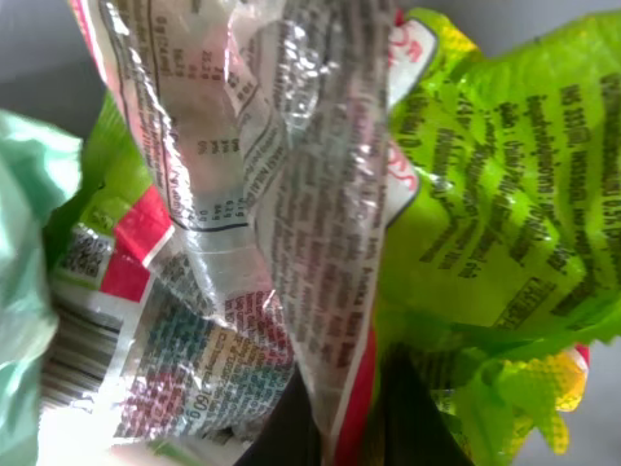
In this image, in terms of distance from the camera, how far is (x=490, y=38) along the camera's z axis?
0.115m

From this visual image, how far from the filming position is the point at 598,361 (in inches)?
5.64

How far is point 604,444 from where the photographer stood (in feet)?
0.500

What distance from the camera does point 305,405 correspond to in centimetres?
7.0

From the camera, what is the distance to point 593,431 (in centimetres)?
15.2
